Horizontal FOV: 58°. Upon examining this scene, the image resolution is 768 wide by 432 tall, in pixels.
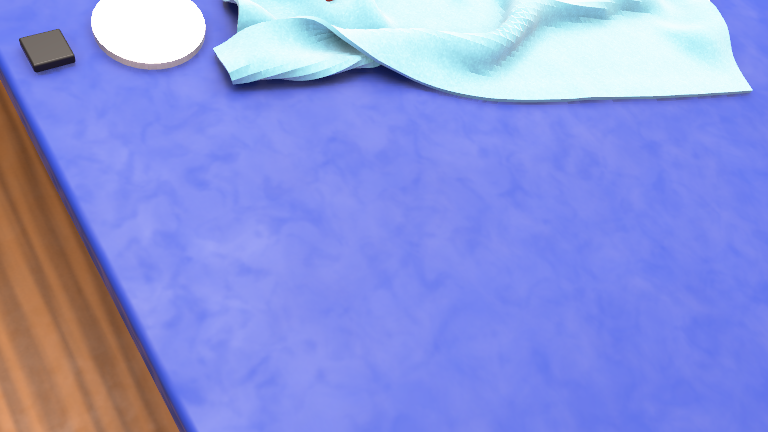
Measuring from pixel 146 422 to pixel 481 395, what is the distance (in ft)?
2.796

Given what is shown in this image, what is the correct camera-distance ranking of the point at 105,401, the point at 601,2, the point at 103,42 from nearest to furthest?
the point at 103,42, the point at 601,2, the point at 105,401

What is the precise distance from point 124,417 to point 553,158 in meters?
0.897

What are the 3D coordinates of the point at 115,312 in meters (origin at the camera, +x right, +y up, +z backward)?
(-0.498, -0.179, -1.287)

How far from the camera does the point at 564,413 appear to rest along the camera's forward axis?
21.46 inches

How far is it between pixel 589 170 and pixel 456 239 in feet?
0.571

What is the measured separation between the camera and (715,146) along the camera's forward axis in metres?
0.749

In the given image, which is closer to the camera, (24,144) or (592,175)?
(592,175)

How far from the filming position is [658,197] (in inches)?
27.15

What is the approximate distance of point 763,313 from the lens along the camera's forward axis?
64.5cm

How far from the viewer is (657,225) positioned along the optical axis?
670 mm

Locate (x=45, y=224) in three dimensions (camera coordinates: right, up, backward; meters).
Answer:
(-0.655, -0.016, -1.344)

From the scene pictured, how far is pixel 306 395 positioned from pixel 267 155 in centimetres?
21.4

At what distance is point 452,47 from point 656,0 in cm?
31.0

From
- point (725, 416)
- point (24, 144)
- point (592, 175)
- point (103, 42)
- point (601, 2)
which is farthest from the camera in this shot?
point (24, 144)

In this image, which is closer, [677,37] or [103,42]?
[103,42]

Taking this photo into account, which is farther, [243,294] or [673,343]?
[673,343]

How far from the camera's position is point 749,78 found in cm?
82.5

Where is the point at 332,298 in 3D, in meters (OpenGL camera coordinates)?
(-0.041, -0.065, -0.549)

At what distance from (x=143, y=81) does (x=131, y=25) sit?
61mm

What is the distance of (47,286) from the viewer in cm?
128.3

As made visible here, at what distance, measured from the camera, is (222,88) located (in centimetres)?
63.2

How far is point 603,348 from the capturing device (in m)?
0.584
